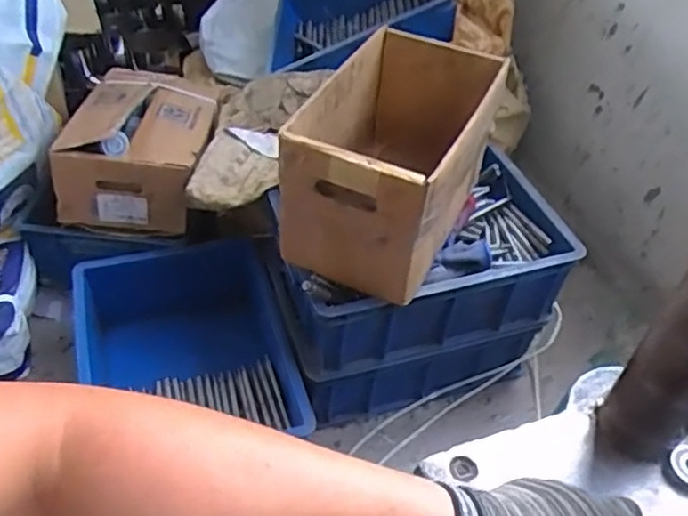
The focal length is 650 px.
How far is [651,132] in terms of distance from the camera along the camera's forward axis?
3.926ft

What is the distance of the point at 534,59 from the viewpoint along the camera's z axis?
1.389 m

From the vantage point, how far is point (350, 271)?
0.828m

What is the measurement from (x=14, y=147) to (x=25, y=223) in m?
0.127

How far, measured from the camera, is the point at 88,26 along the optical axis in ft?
3.786

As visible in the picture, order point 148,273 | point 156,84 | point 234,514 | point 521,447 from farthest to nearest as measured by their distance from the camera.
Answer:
point 156,84 → point 148,273 → point 521,447 → point 234,514

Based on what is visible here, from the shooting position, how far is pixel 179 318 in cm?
109.9

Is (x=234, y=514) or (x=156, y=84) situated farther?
(x=156, y=84)

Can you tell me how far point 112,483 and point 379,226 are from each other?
1.561ft

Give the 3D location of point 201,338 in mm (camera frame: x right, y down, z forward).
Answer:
(-247, 140, 1112)

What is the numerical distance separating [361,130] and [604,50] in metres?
0.559

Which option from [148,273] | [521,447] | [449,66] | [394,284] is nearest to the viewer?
[521,447]

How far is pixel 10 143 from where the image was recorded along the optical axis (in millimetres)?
1055

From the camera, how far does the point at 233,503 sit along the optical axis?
34.9 cm

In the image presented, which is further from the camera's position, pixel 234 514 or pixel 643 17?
pixel 643 17

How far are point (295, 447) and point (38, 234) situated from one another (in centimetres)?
86.7

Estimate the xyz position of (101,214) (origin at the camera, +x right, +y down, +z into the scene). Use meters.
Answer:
(-0.397, -0.070, 1.055)

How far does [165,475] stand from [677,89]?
110.2 cm

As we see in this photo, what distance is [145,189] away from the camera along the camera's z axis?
1.014 metres

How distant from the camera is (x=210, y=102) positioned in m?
1.209

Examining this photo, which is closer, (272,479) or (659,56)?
(272,479)

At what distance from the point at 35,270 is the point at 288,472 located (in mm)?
894

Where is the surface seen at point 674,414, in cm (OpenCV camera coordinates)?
(24.4, 11.5, 48.1)
